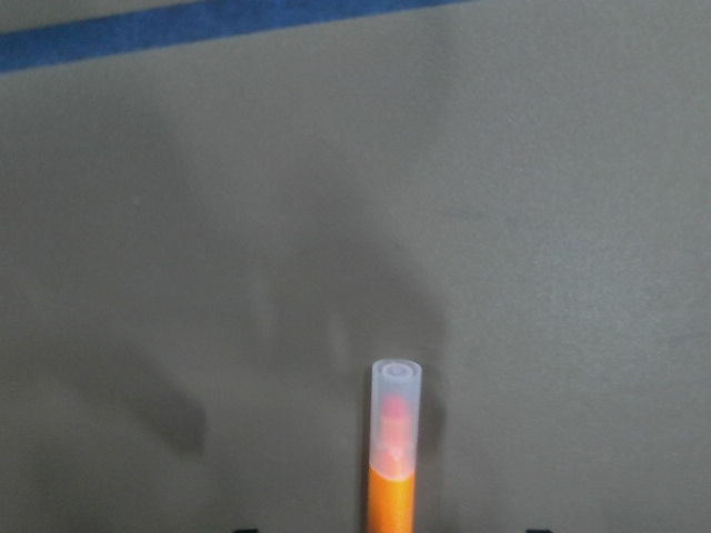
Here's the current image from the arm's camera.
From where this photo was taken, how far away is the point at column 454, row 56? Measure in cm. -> 14.4 centimeters or so.
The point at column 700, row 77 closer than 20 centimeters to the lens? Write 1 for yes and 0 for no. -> 1
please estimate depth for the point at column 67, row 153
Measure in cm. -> 15.0 centimeters from the camera.
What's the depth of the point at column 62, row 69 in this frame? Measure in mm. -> I'd estimate 143 millimeters.
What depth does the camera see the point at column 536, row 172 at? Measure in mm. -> Estimated at 153 millimeters.
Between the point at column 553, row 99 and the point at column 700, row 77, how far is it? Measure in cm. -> That's roughly 4.2 centimeters.
